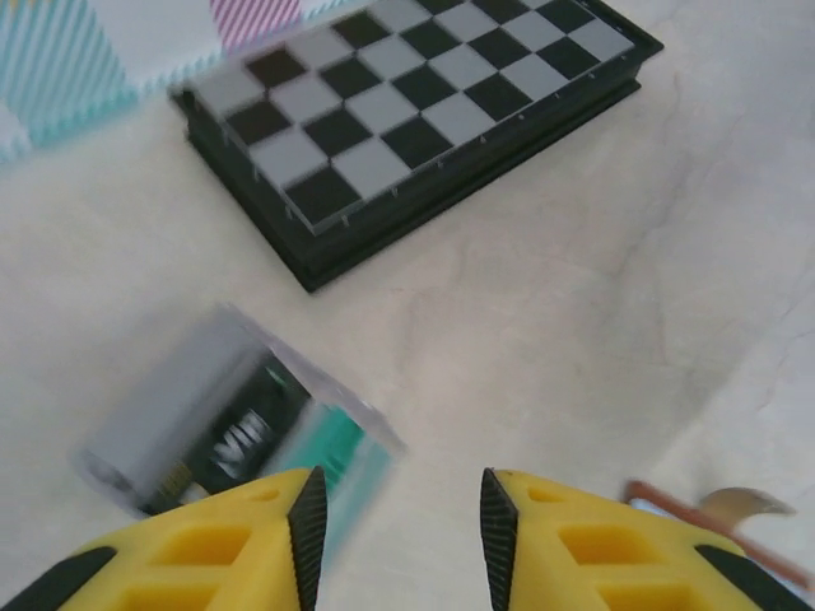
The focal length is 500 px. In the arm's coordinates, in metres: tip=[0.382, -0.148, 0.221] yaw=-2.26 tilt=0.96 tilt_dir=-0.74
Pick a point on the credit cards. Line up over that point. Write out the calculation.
Credit cards: at (334, 452)
Where the gripper would land: (379, 551)
Gap right in the picture ≈ -0.025 m
Gap up in the picture ≈ 0.044 m
Picture right, in the arm's axes = (cos(yaw), sin(yaw)) = (cos(-2.26), sin(-2.26)) = (-0.636, -0.772)
Picture up, in the arm's axes = (-sin(yaw), cos(yaw)) = (0.772, -0.636)
Move = gap right × picture right + gap up × picture up = -0.025 × (-0.636, -0.772) + 0.044 × (0.772, -0.636) = (0.050, -0.009) m
New position = tip + move = (0.382, -0.148) + (0.050, -0.009) = (0.432, -0.157) m
Distance to move = √(0.050² + (-0.009)²) = 0.051 m
Lined up to begin with (within 0.02 m)? 0.051 ≥ 0.02, so no
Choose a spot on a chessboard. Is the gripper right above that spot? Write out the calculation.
Chessboard: at (408, 116)
Where the gripper would land: (379, 551)
Gap right in the picture ≈ 0.016 m
Gap up in the picture ≈ 0.280 m
Picture right, in the arm's axes = (cos(yaw), sin(yaw)) = (cos(-2.26), sin(-2.26)) = (-0.636, -0.772)
Picture up, in the arm's axes = (-sin(yaw), cos(yaw)) = (0.772, -0.636)
Move = gap right × picture right + gap up × picture up = 0.016 × (-0.636, -0.772) + 0.280 × (0.772, -0.636) = (0.206, -0.190) m
New position = tip + move = (0.382, -0.148) + (0.206, -0.190) = (0.588, -0.338) m
Distance to move = √(0.206² + (-0.190)²) = 0.280 m
Lined up (within 0.02 m)? 0.280 ≥ 0.02, so no
